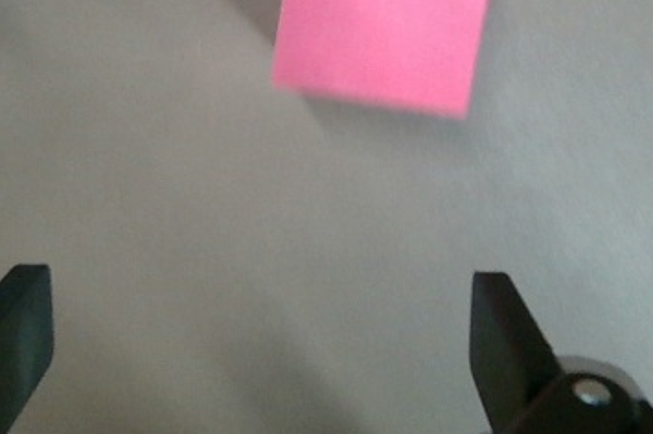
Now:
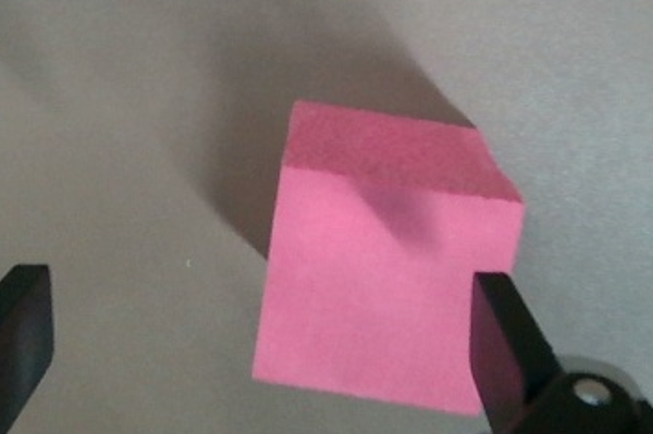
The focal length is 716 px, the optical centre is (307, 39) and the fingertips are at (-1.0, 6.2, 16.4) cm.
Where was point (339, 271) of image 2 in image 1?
out of view
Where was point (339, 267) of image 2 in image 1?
out of view
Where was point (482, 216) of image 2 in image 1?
out of view
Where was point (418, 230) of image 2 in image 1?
out of view
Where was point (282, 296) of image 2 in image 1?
[298, 6]
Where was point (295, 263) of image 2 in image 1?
out of view
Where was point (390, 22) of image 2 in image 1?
out of view
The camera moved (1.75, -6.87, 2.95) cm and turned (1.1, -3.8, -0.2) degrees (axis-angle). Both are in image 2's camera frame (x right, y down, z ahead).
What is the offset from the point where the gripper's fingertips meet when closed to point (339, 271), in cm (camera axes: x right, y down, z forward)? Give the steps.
Match in image 1: out of view, so can't triangulate
Depth by eye ~ 17.4 cm
Right of the camera = (x - centre x) * depth / focal length = (339 - 307) * 17.4 / 716 = 0.8 cm
Down from the camera = (y - centre y) * depth / focal length = (271 - 39) * 17.4 / 716 = 5.6 cm
From the fingertips = (right, down, depth) - fingertips = (0.8, 5.6, 17.4) - (-1.0, 6.2, 16.4) = (1.8, -0.6, 1.0) cm
Between the fingers? maybe
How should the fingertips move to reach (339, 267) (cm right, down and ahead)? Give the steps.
Match in image 1: out of view, so can't triangulate
Depth by eye ~ 17.4 cm
Right of the camera = (x - centre x) * depth / focal length = (339 - 307) * 17.4 / 716 = 0.8 cm
Down from the camera = (y - centre y) * depth / focal length = (267 - 39) * 17.4 / 716 = 5.5 cm
From the fingertips = (right, down, depth) - fingertips = (0.8, 5.5, 17.4) - (-1.0, 6.2, 16.4) = (1.8, -0.7, 1.0) cm
Between the fingers? maybe
